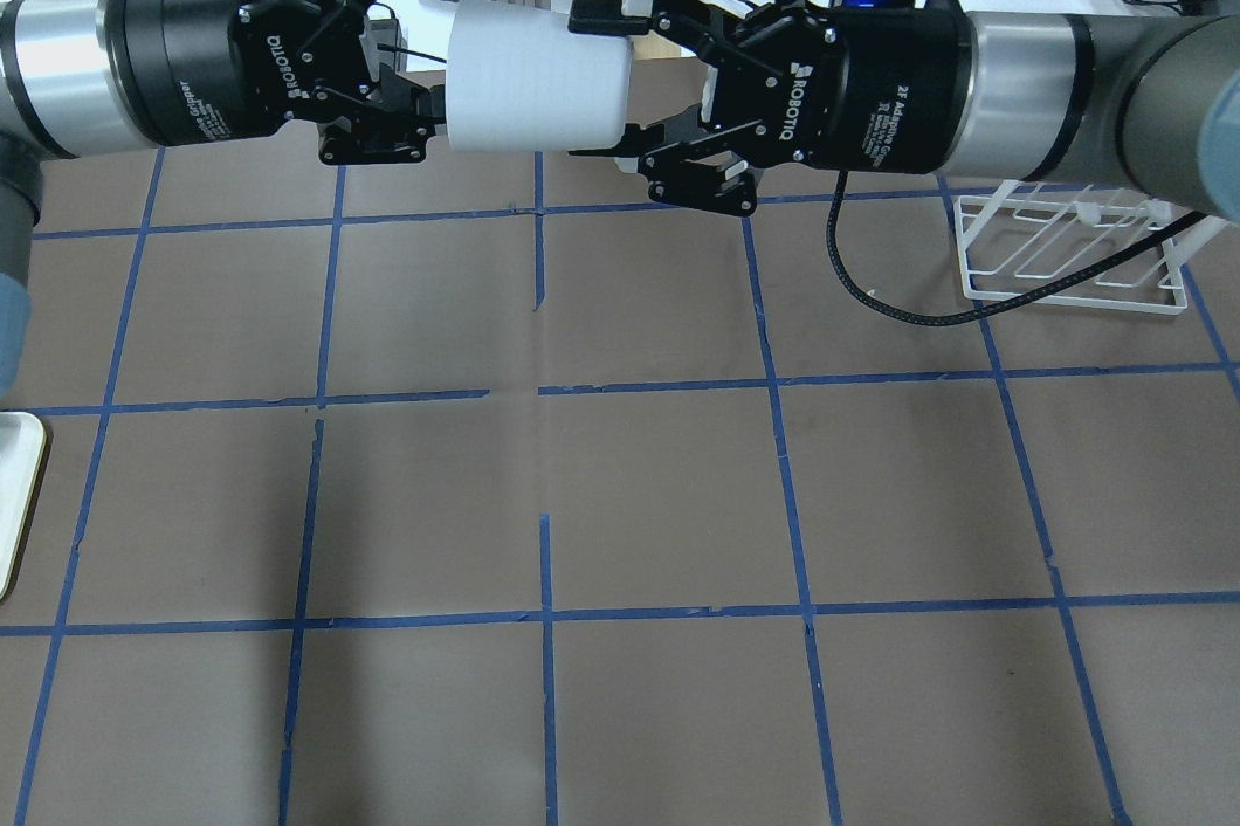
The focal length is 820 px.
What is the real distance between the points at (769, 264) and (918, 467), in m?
0.276
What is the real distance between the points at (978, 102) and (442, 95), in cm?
24.2
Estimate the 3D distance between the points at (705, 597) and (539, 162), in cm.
55.5
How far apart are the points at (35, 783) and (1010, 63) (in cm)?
91.2
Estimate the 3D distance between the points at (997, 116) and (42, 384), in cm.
94.4
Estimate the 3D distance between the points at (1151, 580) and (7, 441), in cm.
117.0
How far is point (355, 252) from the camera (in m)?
0.976
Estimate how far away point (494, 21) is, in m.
0.383
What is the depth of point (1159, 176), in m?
0.331
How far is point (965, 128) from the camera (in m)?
0.370
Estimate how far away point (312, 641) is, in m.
0.788
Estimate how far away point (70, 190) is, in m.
1.038
